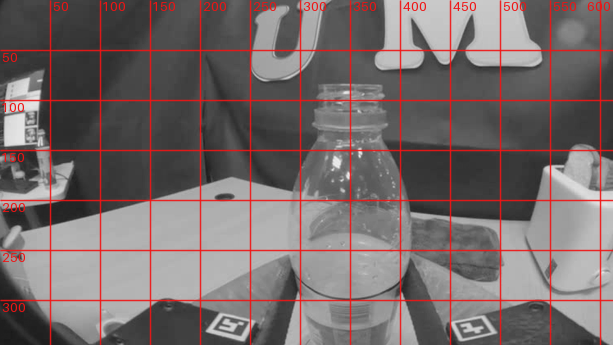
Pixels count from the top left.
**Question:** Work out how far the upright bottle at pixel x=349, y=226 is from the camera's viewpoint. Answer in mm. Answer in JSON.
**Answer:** {"estimate_mm": 101}

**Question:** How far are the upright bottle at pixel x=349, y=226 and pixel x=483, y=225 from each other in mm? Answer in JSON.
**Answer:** {"estimate_mm": 508}

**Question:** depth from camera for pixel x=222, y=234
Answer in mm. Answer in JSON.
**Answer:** {"estimate_mm": 516}

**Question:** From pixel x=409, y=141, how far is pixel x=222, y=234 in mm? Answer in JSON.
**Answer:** {"estimate_mm": 449}

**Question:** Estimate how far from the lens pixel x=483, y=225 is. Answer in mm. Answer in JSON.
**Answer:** {"estimate_mm": 454}

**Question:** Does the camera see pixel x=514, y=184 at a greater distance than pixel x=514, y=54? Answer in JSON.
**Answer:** {"estimate": true}

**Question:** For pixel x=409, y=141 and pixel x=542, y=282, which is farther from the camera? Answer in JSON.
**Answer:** {"estimate": "pixel x=409, y=141"}

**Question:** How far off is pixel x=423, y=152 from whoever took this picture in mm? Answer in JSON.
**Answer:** {"estimate_mm": 504}

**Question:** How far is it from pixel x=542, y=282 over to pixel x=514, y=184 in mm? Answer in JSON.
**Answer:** {"estimate_mm": 247}

